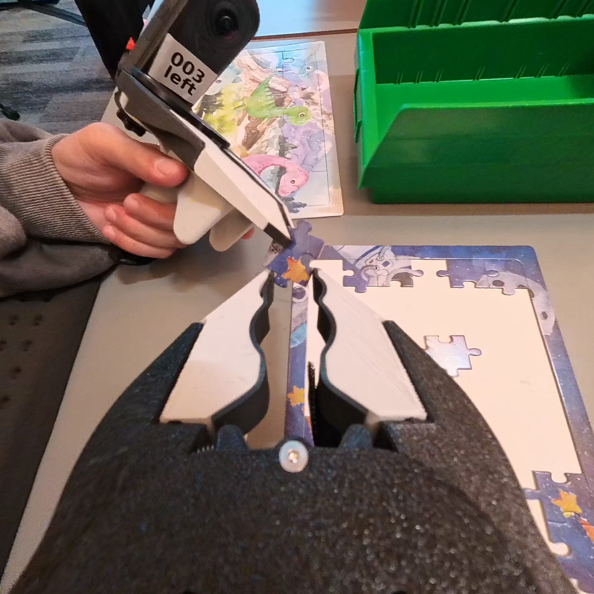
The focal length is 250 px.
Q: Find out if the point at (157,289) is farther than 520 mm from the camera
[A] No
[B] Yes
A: A
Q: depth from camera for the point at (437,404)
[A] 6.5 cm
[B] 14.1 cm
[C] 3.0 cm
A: A
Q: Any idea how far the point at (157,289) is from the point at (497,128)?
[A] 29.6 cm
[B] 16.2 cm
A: A
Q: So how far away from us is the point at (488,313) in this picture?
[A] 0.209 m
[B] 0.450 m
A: A
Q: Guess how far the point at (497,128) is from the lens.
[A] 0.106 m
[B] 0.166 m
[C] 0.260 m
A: B
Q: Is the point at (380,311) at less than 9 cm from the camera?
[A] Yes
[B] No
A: B
